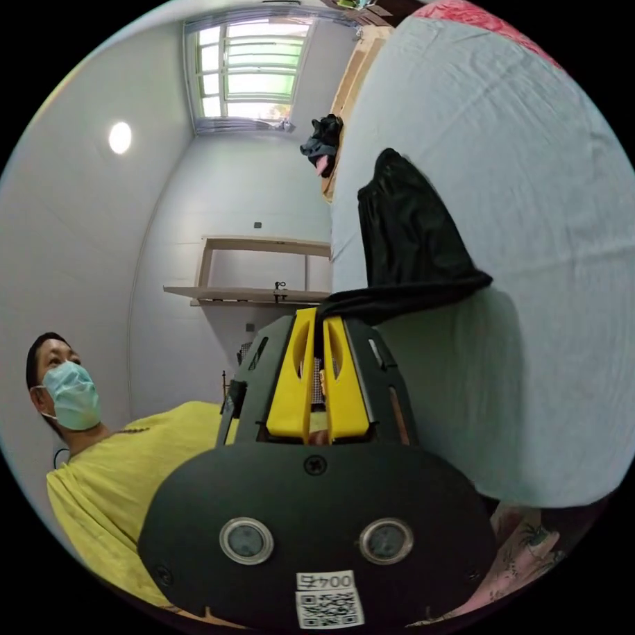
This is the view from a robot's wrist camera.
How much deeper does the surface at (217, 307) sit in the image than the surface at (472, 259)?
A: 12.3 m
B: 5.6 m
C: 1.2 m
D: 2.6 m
D

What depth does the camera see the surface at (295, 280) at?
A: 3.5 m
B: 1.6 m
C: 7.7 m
A

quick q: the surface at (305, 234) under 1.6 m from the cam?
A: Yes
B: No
B

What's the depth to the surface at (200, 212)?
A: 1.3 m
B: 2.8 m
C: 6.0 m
B

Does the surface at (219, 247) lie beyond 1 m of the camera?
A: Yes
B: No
A

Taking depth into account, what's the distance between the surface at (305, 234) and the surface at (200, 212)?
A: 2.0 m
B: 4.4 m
A

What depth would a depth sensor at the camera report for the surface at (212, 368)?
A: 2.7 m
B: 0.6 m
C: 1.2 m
A

